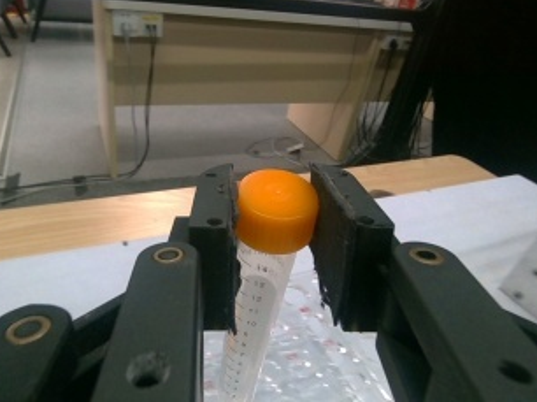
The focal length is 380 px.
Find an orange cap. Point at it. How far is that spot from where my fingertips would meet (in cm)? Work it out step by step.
Where the fingertips would meet: pixel (266, 198), depth ≈ 11.2 cm
Orange cap: pixel (278, 201), depth ≈ 9.8 cm
Ahead = object depth - fingertip depth = 9.8 - 11.2 = -1.4 cm
Right of the fingertips ≈ 0.2 cm
Down from the fingertips ≈ 0.0 cm
Total distance = sqrt(ahead^2 + right^2 + down^2) = sqrt((-1.4)^2 + 0.2^2 + 0.0^2) = 1.4 cm
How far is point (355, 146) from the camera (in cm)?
197.7
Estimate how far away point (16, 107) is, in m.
2.100
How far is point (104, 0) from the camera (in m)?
1.241
